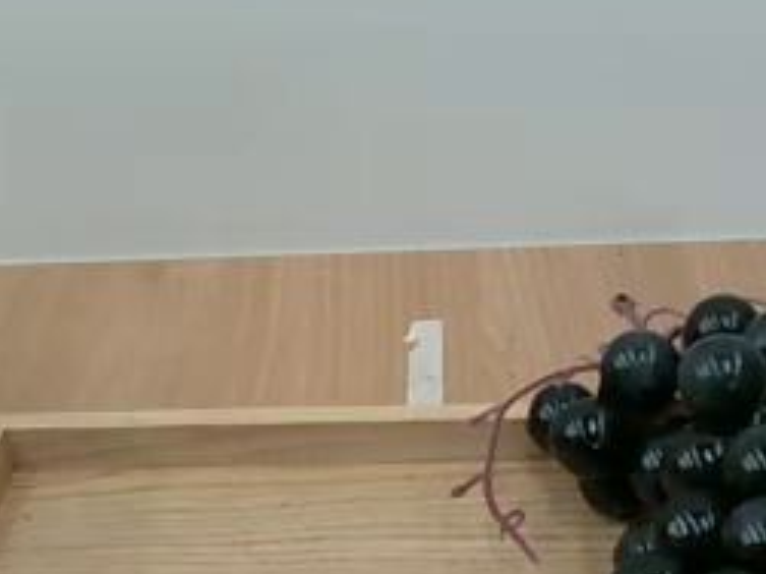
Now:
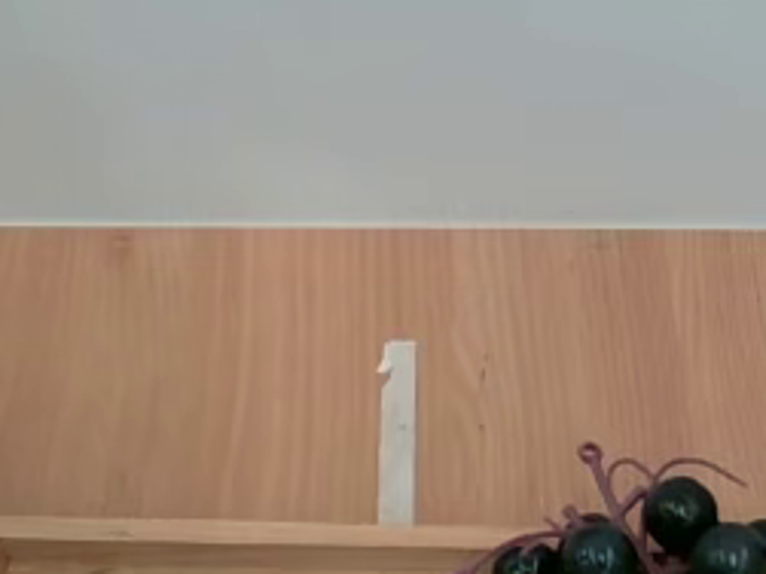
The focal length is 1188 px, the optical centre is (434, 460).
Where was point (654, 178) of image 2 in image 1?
[668, 182]
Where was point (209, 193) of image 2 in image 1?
[241, 217]
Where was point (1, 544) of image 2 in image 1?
[7, 438]
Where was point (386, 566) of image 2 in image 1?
[414, 454]
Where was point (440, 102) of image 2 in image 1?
[460, 100]
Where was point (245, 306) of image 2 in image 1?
[273, 304]
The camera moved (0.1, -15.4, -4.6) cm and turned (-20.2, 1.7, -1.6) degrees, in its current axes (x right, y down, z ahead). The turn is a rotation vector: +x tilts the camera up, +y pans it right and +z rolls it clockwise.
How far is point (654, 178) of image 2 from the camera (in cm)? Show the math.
In image 1: (668, 182)
Lens distortion: small
With the camera's turn undone = (668, 182) rotated by (20.2, -1.7, 1.6) degrees = (682, -311)
Shift in y = -311 - 178 = -489 px
Pixels from centre = -311 - 460 = -771 px
Depth = (focal length * move down - pixels from centre * move ahead) / shift = (1188 * (-15.4) - (-771) * (-4.6)) / (-489) = (-18295.2 - 3546.6) / (-489) = -21841.8 / (-489) = 44.7 cm
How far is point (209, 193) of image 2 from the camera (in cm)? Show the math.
In image 1: (241, 217)
Lens distortion: small
With the camera's turn undone = (241, 217) rotated by (20.2, -1.7, 1.6) degrees = (186, -286)
Shift in y = -286 - 193 = -479 px
Pixels from centre = -286 - 460 = -746 px
Depth = (focal length * move down - pixels from centre * move ahead) / shift = (1188 * (-15.4) - (-746) * (-4.6)) / (-479) = (-18295.2 - 3431.6) / (-479) = -21726.8 / (-479) = 45.4 cm
